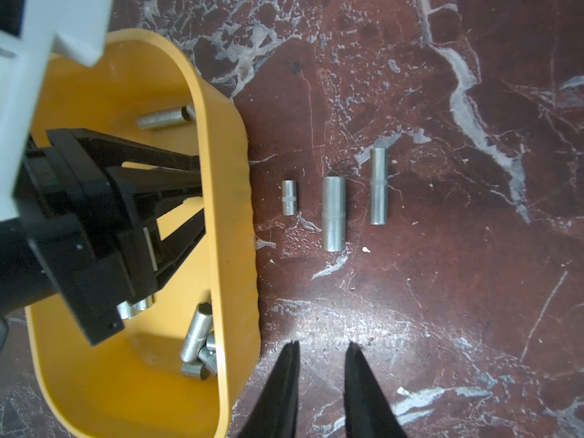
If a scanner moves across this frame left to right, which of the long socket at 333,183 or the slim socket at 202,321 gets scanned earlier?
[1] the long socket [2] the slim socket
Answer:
[2] the slim socket
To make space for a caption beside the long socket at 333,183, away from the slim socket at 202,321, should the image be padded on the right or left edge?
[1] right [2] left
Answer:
[1] right
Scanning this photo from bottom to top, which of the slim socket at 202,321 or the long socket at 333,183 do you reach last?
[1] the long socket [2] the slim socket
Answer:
[1] the long socket
